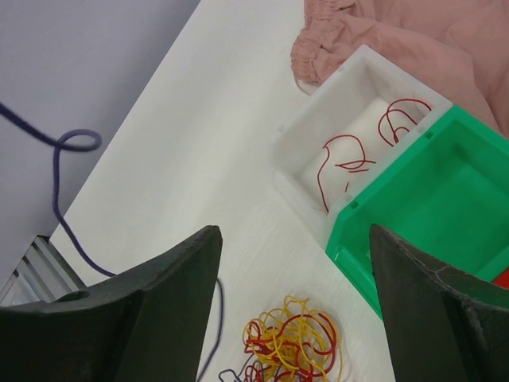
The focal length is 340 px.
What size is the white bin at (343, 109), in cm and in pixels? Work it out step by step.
Physical span ≈ 17.8 cm
Edge pixels: (289, 202), (404, 72)
Span in the image = √((404 - 289)² + (202 - 72)²) = 174 px
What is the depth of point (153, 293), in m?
0.081
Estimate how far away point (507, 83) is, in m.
0.335
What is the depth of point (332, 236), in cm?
33.3
